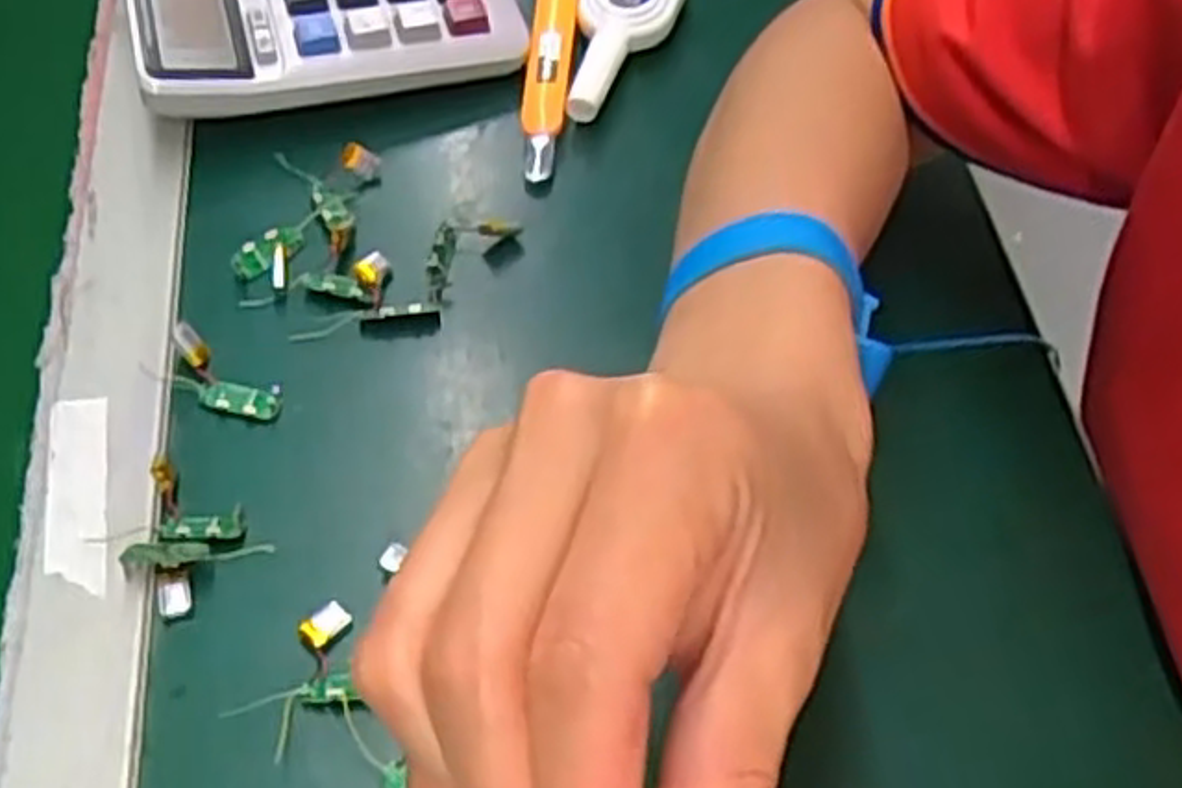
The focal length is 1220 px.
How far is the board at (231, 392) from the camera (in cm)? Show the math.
Opposite edges: (172, 339), (279, 416)
Actual size ≈ 4.6 cm
Apparent size = √((279 − 172)² + (416 − 339)²) = 132 px
Depth = focal length × actual size / apparent size = 1220 × 4.6 / 132 = 42.5 cm
